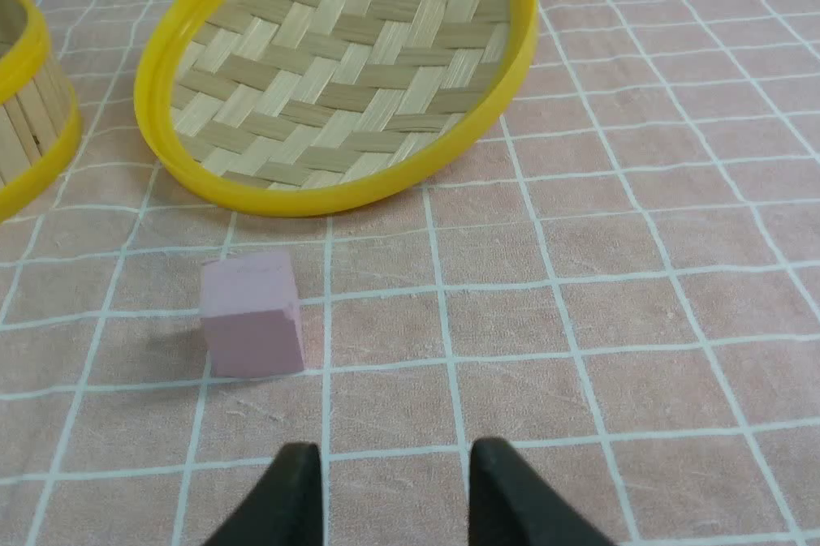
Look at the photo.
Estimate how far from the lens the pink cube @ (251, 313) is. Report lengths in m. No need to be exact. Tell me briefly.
It's about 0.27 meters away.
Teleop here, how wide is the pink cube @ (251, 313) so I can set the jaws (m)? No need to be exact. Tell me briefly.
That'd be about 0.04 meters.
